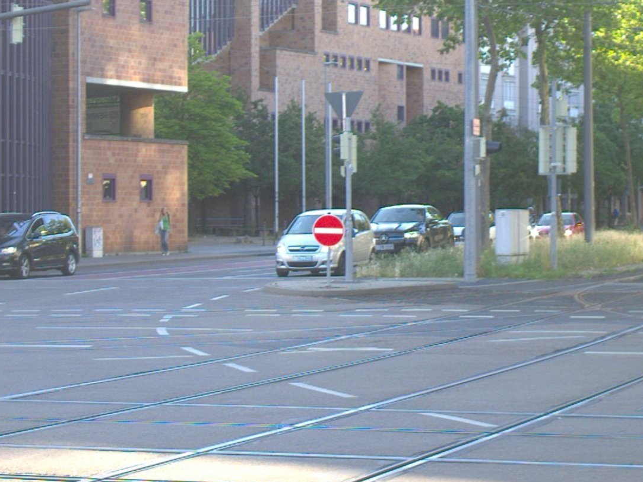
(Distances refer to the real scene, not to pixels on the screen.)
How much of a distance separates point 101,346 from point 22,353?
137 centimetres

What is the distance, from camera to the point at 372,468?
12.8m

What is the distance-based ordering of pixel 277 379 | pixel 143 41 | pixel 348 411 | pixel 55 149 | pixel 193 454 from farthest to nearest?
1. pixel 143 41
2. pixel 55 149
3. pixel 277 379
4. pixel 348 411
5. pixel 193 454

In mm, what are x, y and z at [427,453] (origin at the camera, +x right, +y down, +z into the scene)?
(705, 1401, 13581)

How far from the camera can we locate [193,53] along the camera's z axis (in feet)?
253

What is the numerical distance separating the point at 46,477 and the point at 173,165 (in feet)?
210

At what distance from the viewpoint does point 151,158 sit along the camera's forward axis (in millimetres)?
74678

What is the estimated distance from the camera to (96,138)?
71.5m

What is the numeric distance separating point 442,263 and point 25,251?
447 inches

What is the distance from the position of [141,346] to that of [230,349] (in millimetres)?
1137

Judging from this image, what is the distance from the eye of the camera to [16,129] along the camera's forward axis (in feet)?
208

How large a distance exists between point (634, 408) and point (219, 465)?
15.9 ft

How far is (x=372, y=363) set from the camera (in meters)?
21.9

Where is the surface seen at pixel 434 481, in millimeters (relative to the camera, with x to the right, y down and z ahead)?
(672, 1429, 12201)

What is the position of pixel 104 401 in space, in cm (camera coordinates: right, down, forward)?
(-185, 137, 1742)

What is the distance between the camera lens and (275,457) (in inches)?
524

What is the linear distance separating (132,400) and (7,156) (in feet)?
152

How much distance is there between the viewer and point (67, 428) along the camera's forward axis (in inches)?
598

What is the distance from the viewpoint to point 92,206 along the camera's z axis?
71.5 metres

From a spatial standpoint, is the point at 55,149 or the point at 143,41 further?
the point at 143,41

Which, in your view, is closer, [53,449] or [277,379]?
[53,449]

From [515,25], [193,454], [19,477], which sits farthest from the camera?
[515,25]
